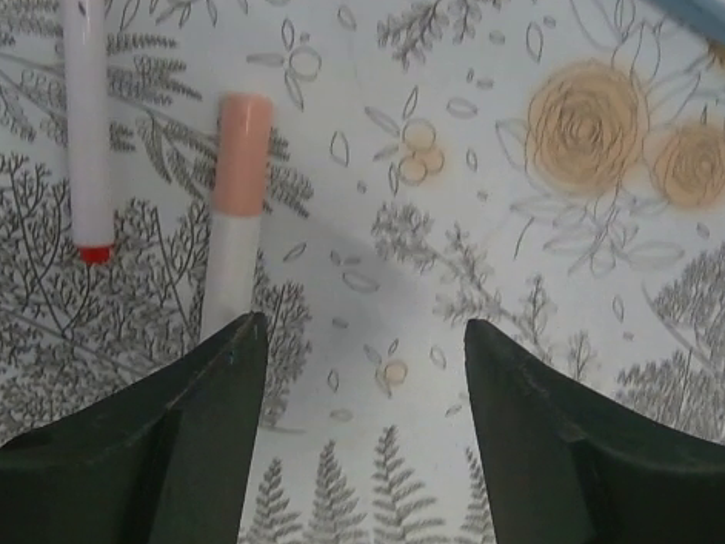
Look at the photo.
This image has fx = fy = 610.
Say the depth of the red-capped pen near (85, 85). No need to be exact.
15 cm
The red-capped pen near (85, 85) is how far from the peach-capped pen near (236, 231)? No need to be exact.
5 cm
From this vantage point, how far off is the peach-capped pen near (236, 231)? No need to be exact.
16 cm
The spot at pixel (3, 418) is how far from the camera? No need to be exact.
17 cm
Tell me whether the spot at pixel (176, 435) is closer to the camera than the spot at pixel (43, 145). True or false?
true
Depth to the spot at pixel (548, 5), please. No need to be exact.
17 cm
